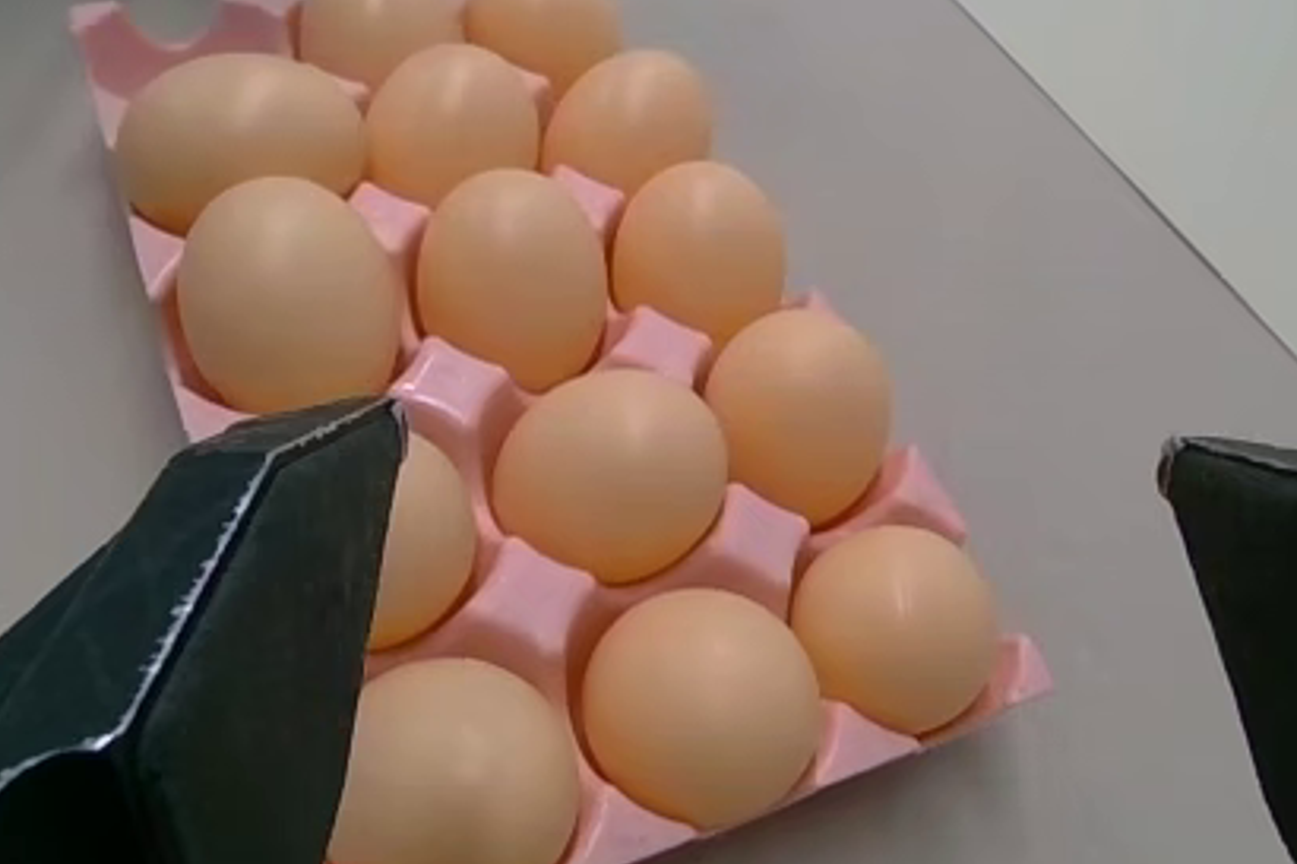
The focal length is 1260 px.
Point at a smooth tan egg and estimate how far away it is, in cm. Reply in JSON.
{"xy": [608, 473], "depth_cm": 22.3}
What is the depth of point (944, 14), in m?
0.45
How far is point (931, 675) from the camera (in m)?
0.22
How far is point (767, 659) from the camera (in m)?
0.21
